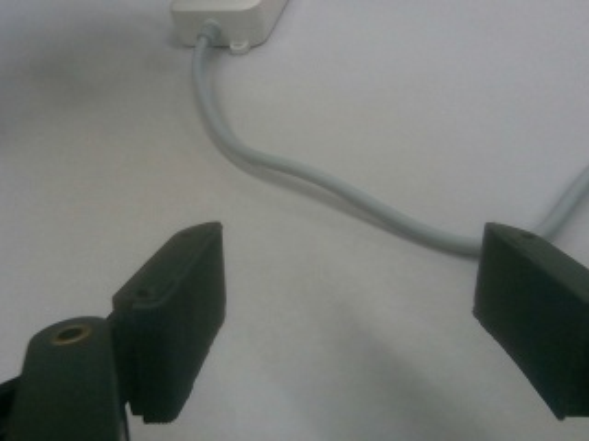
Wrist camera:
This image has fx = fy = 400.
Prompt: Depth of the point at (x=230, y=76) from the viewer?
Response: Approximately 27.4 centimetres.

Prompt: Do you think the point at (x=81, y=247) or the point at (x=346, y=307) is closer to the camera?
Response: The point at (x=346, y=307).

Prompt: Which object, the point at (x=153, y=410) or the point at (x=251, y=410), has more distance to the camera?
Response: The point at (x=251, y=410).

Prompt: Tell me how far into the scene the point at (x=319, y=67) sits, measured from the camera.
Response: Approximately 26.6 centimetres.

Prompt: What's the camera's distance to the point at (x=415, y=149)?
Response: Approximately 21.0 centimetres.

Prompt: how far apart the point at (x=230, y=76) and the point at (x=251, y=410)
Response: Approximately 21.3 centimetres.

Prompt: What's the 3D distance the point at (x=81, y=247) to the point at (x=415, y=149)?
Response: Approximately 17.6 centimetres.

